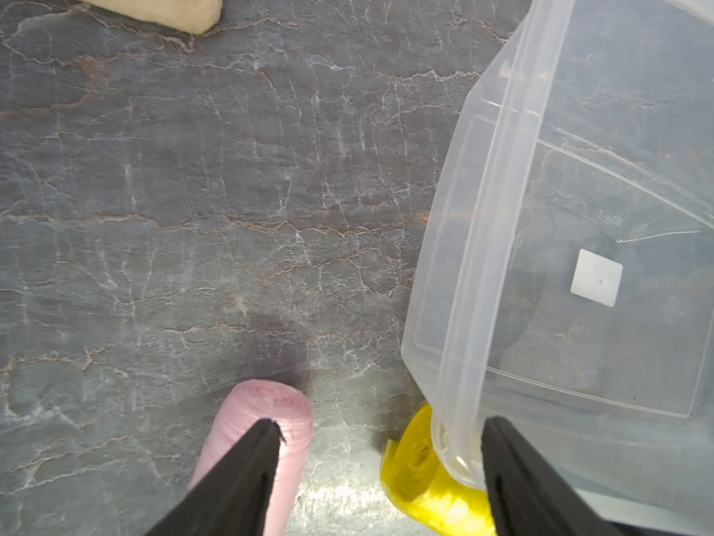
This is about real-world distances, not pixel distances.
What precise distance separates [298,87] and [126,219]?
0.114 meters

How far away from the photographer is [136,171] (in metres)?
0.163

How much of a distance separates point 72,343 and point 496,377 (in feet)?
0.798

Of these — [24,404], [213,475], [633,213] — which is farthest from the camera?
[633,213]

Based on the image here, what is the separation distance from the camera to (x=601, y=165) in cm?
21.0

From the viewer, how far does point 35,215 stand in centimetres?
15.7

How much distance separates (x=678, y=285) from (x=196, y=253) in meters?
0.347

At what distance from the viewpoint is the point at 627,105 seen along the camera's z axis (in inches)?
8.39

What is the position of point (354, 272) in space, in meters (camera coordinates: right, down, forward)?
(-0.001, 0.002, 0.182)

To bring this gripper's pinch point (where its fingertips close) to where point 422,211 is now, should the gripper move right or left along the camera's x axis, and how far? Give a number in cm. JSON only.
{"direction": "right", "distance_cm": 3.7}

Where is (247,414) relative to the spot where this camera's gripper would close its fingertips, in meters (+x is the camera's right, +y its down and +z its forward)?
(-0.053, 0.011, 0.040)

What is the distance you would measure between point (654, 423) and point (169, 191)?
0.370 metres

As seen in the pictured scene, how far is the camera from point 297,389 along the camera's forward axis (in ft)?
0.585

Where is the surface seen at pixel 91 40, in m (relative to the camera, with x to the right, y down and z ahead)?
(-0.134, -0.108, 0.159)

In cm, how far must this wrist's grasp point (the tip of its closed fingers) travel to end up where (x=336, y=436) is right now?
9.9

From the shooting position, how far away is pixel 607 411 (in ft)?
0.704

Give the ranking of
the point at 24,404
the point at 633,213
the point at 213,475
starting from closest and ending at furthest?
1. the point at 213,475
2. the point at 24,404
3. the point at 633,213

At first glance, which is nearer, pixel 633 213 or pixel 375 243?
pixel 375 243

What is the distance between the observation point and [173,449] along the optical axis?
0.168m

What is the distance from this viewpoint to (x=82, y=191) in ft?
0.524

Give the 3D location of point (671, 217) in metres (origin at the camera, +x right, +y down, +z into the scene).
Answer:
(0.249, -0.037, 0.222)

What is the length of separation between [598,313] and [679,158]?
0.453 feet

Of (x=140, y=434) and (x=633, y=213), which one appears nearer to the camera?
(x=140, y=434)

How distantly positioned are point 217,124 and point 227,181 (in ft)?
0.095

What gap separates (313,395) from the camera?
18.0cm

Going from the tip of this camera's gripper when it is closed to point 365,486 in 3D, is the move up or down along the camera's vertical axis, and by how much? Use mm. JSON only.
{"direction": "down", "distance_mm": 76}
